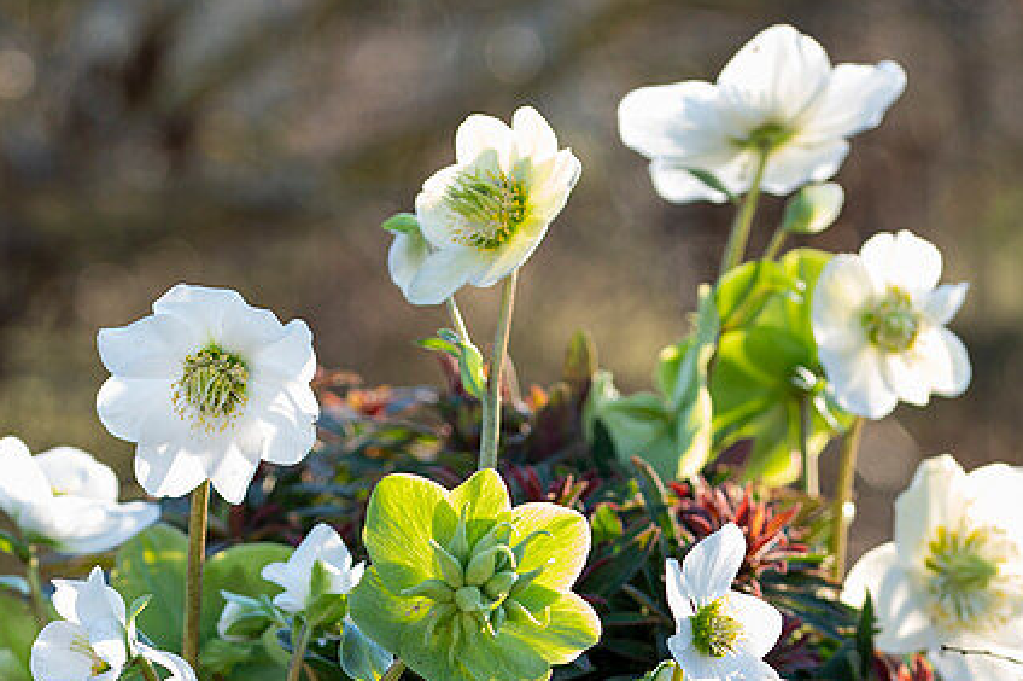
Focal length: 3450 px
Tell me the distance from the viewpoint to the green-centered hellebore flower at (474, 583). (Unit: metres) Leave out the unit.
0.882
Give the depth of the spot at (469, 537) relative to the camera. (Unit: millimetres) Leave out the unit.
886
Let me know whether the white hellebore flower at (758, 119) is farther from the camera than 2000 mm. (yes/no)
no
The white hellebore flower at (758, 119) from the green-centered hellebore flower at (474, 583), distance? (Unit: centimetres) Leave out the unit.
21.0
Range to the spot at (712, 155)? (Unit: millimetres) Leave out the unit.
1019
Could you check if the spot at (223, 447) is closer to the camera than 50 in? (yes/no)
yes
